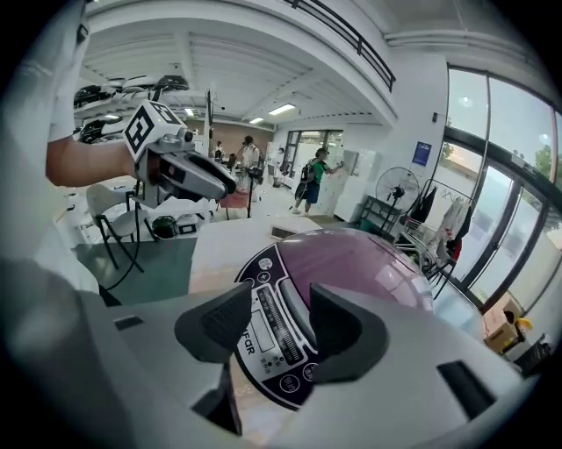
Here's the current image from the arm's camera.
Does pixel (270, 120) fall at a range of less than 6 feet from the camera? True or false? False
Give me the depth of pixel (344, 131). 10.4 feet
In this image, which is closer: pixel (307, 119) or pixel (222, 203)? Pixel (222, 203)
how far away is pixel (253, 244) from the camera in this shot 1.6 feet
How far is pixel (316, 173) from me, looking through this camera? 9.0 feet
